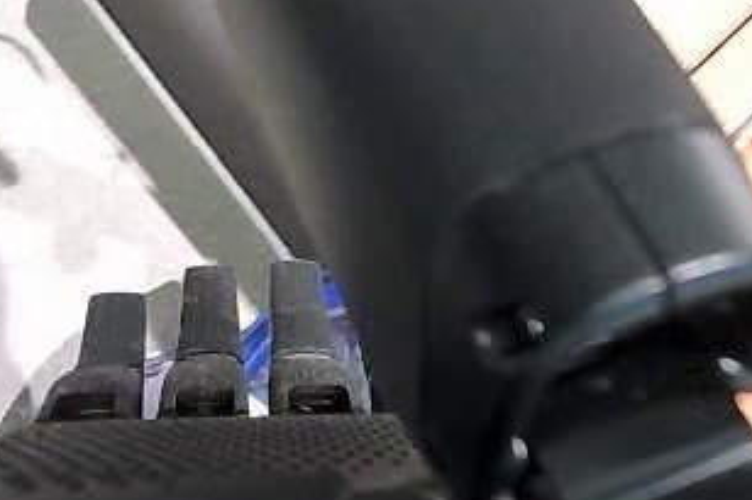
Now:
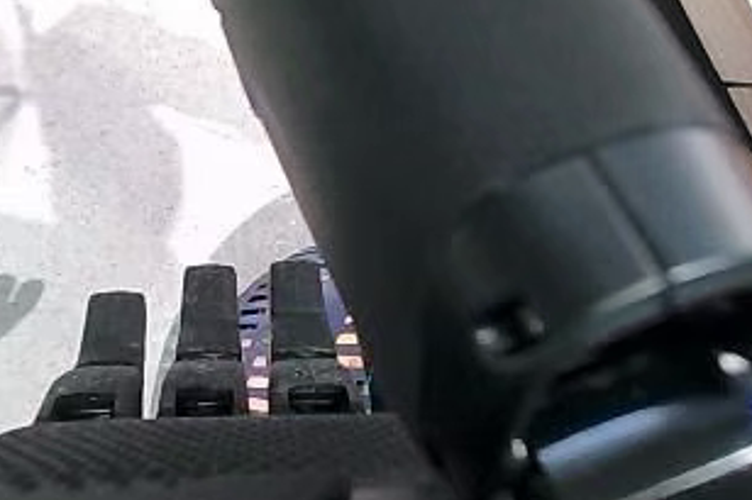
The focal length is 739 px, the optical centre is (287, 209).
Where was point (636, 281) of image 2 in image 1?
on the gripper
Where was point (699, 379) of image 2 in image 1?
on the gripper
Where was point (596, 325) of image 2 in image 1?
on the gripper
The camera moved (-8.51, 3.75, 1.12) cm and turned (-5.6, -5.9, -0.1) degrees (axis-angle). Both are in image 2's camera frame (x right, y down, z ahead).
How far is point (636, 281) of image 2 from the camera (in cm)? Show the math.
In image 1: it moves with the camera, so can't triangulate
Estimated depth ~ 5.3 cm
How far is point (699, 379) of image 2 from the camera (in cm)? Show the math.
In image 1: it moves with the camera, so can't triangulate
Estimated depth ~ 5.9 cm
